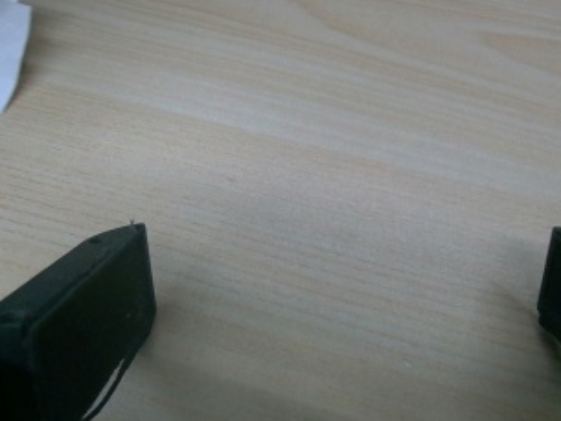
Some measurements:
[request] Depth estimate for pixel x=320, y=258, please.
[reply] about 0.105 m
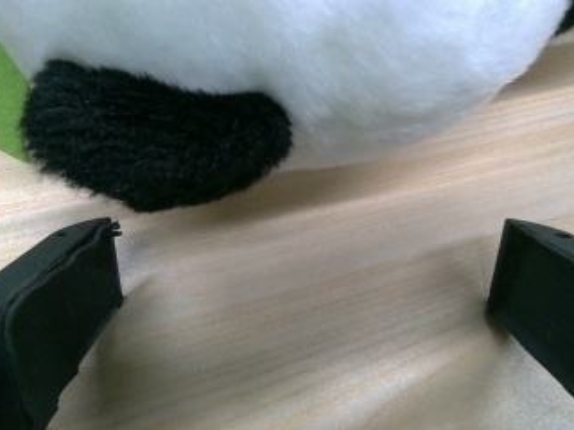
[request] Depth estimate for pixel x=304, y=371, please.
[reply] about 0.089 m
